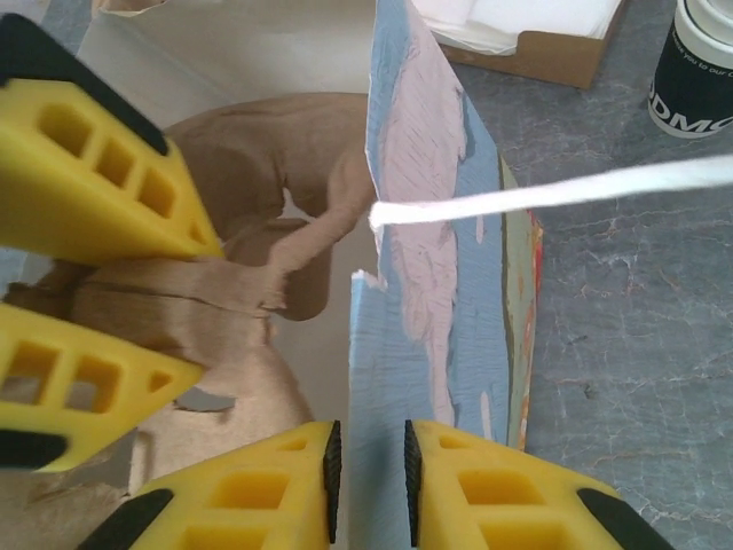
Give the depth of the point at [262, 500] relative to the camera. Use centimetres. Just the number.
Answer:
7.3
Is the point at [542, 304] more distant from the camera than 70 cm? True or false?
Answer:
false
Find the depth of the point at [235, 185]. Use centimetres. Just the number.
Answer:
17.4
Which one is closer to the lens, the point at [574, 116] or the point at [623, 340], in this image?
Answer:
point at [623, 340]
